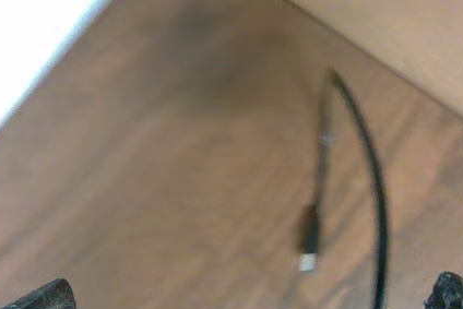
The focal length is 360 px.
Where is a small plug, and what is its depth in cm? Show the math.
Location: (311, 221)
Opposite edges: (308, 271), (312, 205)
Apparent size = √((312 - 308)² + (271 - 205)²) = 66 px
Physical size ≈ 5.2 cm
Depth = focal length · physical size / apparent size = 360 · 5.2 / 66 = 28.4 cm
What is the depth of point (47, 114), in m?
0.328
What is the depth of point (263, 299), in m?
0.275
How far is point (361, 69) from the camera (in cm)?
29.0
